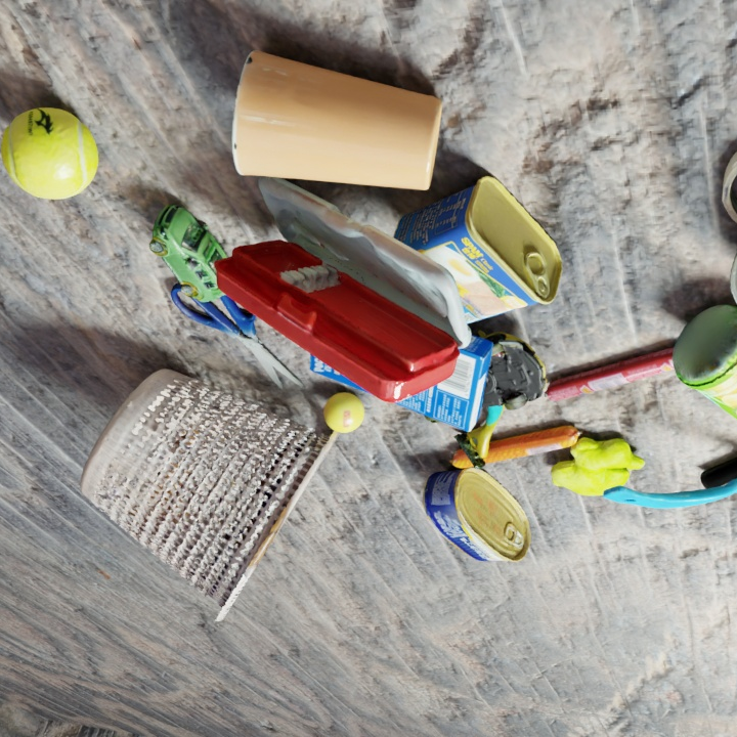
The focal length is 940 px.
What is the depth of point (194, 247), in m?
0.749
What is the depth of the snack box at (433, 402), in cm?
79.8
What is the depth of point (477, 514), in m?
1.010
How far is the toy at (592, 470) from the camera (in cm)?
93.9
